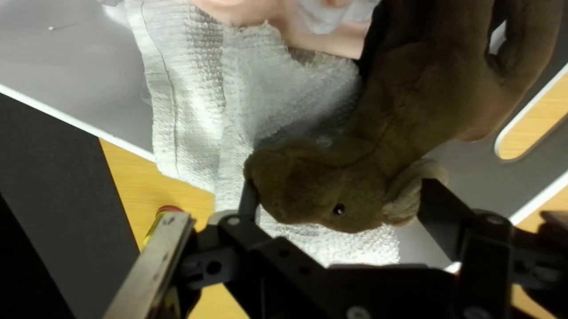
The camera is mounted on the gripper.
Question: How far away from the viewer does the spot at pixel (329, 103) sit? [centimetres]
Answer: From where the picture was taken, the spot at pixel (329, 103) is about 17.6 cm away.

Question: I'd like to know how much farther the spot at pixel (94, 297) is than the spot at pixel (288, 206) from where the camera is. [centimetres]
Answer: Behind the spot at pixel (288, 206), at a greater camera distance, sits the spot at pixel (94, 297), by 185.7 cm.

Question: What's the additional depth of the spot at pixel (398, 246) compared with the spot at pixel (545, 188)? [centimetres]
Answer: From the camera, the spot at pixel (398, 246) is more distant than the spot at pixel (545, 188) by 3.9 cm.

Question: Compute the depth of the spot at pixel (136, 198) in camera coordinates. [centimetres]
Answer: The range from the camera to the spot at pixel (136, 198) is 47.1 cm.

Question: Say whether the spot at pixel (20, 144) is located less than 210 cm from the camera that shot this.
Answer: Yep.

